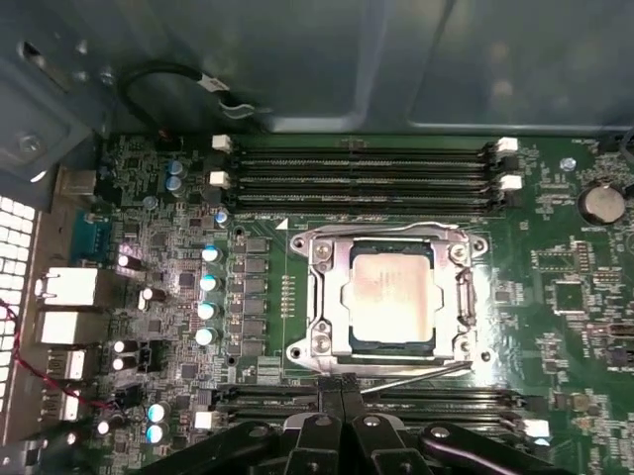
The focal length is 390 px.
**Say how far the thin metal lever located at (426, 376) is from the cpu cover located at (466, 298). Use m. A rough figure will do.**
around 0.04 m

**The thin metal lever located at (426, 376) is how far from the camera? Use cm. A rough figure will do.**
around 19 cm

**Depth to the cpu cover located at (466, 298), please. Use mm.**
around 194 mm

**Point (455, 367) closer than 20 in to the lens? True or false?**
true

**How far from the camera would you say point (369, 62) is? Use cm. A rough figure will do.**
around 16 cm

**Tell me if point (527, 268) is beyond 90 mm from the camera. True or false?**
true

